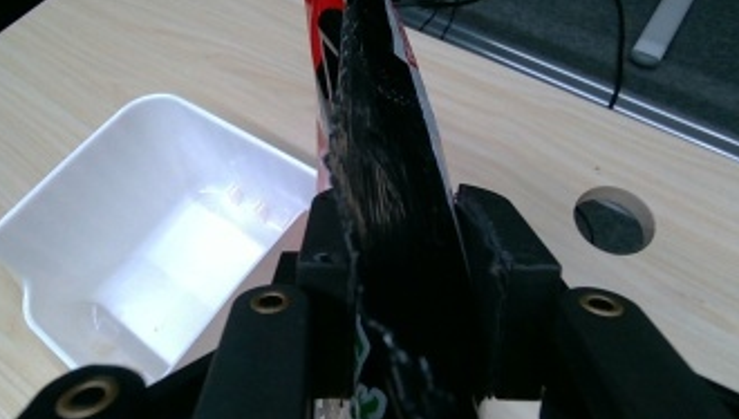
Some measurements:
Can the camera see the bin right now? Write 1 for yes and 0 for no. 1
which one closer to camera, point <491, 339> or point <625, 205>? Point <491, 339> is nearer.
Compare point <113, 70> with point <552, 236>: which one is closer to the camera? It looks like point <552, 236> is nearer.
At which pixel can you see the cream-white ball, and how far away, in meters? I can't find the cream-white ball in this picture.
